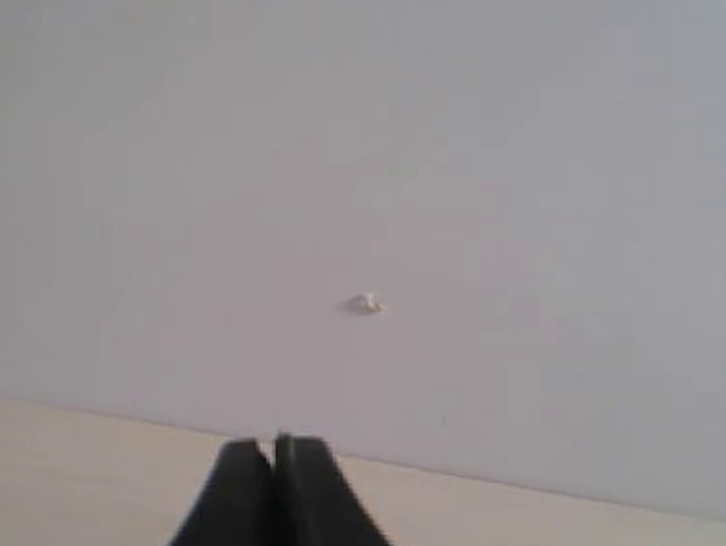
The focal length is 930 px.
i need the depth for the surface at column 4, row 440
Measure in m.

Looks like 0.643 metres.

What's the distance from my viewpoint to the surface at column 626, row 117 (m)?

It's 0.704 metres away.

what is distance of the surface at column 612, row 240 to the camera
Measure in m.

Approximately 0.732 metres.

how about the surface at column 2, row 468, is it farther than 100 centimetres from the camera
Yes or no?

no

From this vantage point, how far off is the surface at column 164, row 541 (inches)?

It's roughly 22.5 inches from the lens.

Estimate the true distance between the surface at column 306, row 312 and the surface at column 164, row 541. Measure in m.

Estimated: 0.213 metres.

